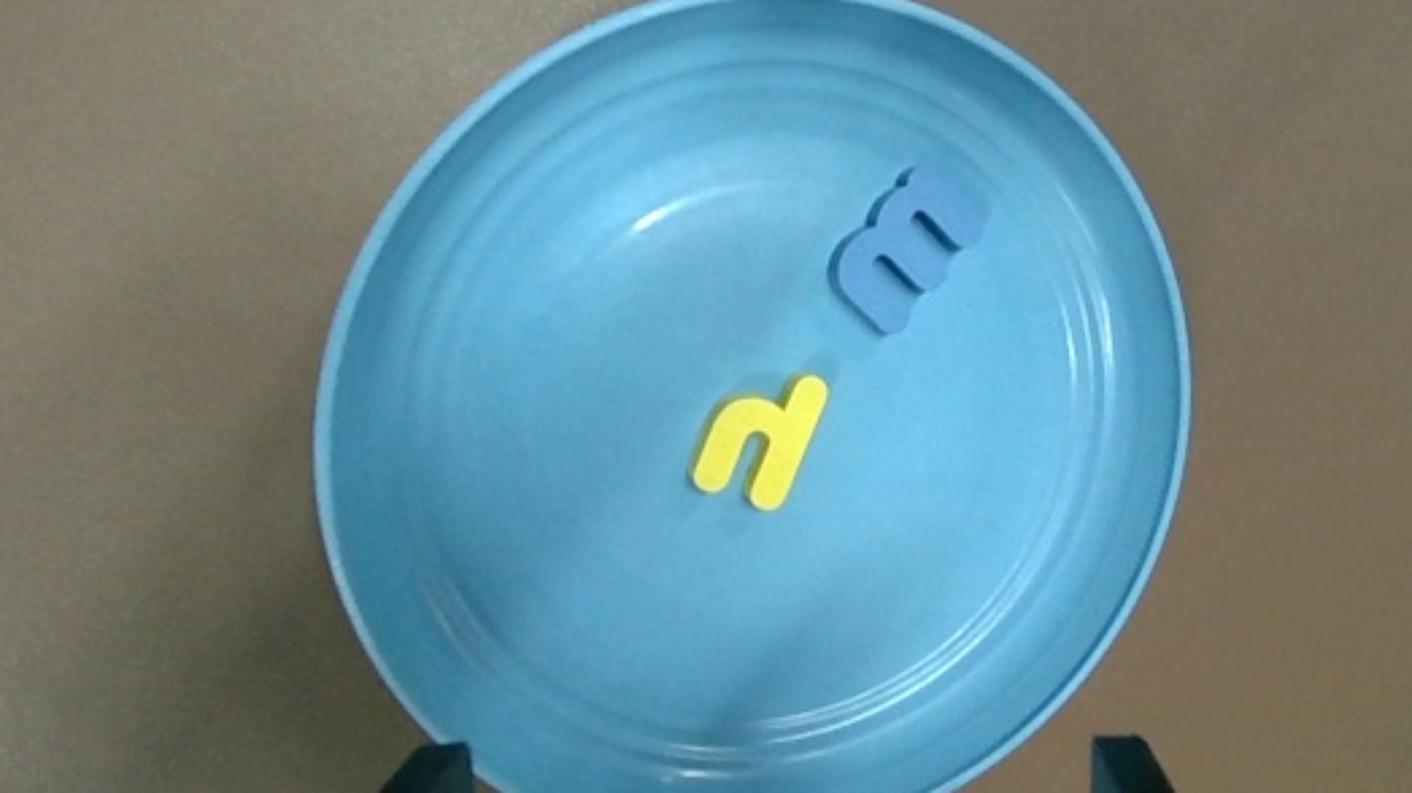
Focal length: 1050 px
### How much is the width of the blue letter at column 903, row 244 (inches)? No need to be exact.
1 inch

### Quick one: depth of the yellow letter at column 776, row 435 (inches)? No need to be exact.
9 inches

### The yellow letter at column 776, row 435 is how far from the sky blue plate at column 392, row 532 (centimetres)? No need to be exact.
8 centimetres

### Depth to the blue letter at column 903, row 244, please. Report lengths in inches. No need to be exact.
10 inches

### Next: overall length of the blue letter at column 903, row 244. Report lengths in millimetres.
38 millimetres

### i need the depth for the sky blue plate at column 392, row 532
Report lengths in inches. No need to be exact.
9 inches

